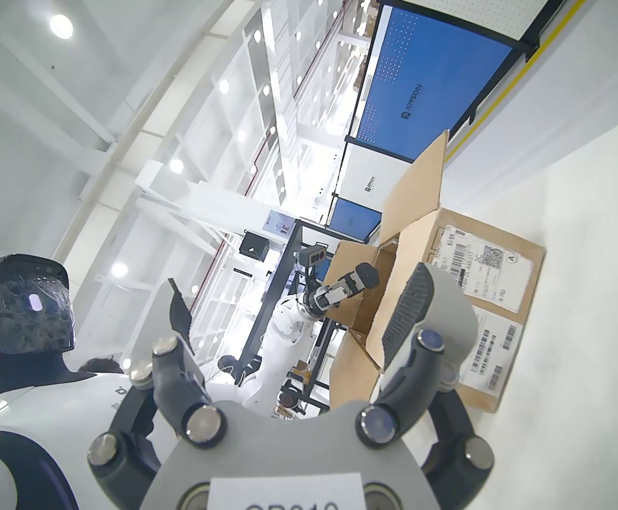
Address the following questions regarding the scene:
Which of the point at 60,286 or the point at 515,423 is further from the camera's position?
the point at 60,286

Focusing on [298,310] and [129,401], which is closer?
[129,401]

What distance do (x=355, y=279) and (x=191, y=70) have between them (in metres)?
4.744

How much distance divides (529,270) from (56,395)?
2.354 feet

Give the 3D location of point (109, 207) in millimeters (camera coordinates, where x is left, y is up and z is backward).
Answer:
(2797, 634, -3315)

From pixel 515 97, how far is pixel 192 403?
8.310ft

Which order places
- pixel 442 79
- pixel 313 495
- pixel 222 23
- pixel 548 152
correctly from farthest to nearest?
1. pixel 222 23
2. pixel 442 79
3. pixel 548 152
4. pixel 313 495

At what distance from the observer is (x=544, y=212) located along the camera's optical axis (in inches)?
12.65

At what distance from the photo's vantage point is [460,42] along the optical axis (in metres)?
1.675

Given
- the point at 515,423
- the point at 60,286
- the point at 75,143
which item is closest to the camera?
the point at 515,423

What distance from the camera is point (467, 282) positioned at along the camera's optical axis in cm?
30.2

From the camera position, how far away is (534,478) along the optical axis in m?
0.203

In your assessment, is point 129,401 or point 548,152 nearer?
point 129,401

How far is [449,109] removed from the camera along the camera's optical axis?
2232mm

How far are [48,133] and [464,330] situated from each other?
4.312 meters

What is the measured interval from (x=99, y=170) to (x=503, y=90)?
15.656ft

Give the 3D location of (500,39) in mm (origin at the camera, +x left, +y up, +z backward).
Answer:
(-1498, 1603, -1550)

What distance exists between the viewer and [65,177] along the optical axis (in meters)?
3.013

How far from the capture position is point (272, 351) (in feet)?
1.919

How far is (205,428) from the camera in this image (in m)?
0.054

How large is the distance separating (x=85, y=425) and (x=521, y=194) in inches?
30.71

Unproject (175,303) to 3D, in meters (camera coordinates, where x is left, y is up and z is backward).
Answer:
(0.055, -0.022, -0.101)

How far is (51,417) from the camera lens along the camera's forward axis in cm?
29.8
